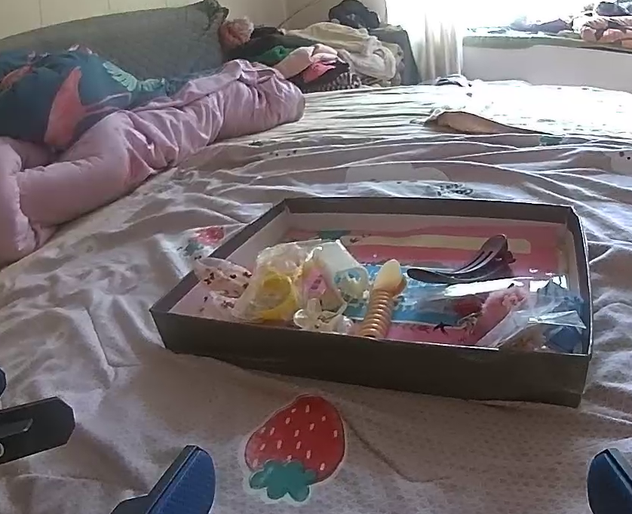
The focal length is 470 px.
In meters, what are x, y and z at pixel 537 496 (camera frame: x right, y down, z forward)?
(0.097, 0.106, 0.170)

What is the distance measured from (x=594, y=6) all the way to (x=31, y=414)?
322.3 centimetres

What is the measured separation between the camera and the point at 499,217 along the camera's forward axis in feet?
1.351

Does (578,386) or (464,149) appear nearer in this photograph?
(578,386)

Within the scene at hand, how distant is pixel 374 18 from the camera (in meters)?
2.684

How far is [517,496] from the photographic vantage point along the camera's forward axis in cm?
17.3

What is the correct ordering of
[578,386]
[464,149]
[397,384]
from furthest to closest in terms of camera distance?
1. [464,149]
2. [397,384]
3. [578,386]

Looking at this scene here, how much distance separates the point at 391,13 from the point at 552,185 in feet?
8.446

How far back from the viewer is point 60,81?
2.603ft

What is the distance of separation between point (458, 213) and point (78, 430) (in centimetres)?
37.2

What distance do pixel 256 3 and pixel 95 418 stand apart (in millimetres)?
2987

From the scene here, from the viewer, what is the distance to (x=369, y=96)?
1.655 m

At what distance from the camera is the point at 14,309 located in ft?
1.556

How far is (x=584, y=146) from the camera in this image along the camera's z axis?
62.7cm

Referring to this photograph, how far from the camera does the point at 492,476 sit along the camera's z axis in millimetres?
188

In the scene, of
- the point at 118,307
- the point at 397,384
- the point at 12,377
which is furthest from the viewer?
the point at 118,307

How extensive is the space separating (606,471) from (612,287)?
0.892 ft

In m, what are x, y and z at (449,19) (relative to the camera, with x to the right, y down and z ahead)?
(0.733, -1.481, 2.490)

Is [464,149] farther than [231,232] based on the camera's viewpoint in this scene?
Yes

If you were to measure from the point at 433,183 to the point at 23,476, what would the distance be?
0.536m

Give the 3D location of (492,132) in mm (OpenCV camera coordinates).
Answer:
(336, -254, 844)

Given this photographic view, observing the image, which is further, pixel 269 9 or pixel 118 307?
pixel 269 9

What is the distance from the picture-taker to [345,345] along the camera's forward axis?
0.260m
